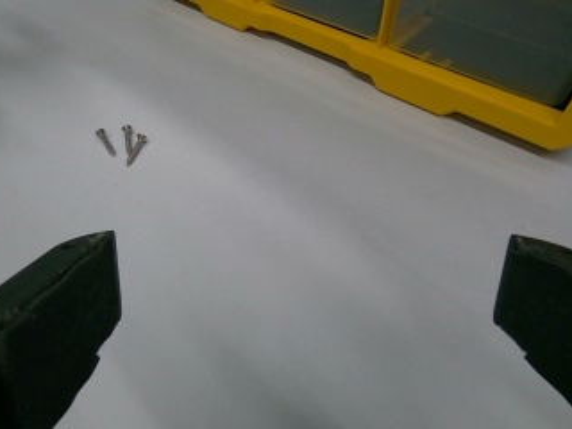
Q1. Based on this photo, what's the distance between the spot at 167,22 and the spot at 567,109? Give it in centimeters.
A1. approx. 32.9 centimetres

Q2. Tell me how far into the scene the spot at 567,109 sits, measured from the camera. Give it in centimeters.
A2. approx. 21.7 centimetres

Q3. How far is the spot at 151,320 to the spot at 181,229? Give it in centimeters.
A3. approx. 5.3 centimetres

Q4. Which one's further back, the spot at 369,124 or the spot at 151,320?
A4. the spot at 369,124

Q5. Quick one: depth of the spot at 181,229? Give it in centimeters.
A5. approx. 21.0 centimetres

Q6. Need to know if the spot at 167,22 is further from the camera than the spot at 201,104.
A6. yes

Q7. What distance is the spot at 401,50 from the camera at? Give it in centimeters.
A7. approx. 26.8 centimetres

Q8. How much distance lies between the spot at 369,124 and the spot at 401,50, point to point? Give it in centimeters.
A8. approx. 5.7 centimetres

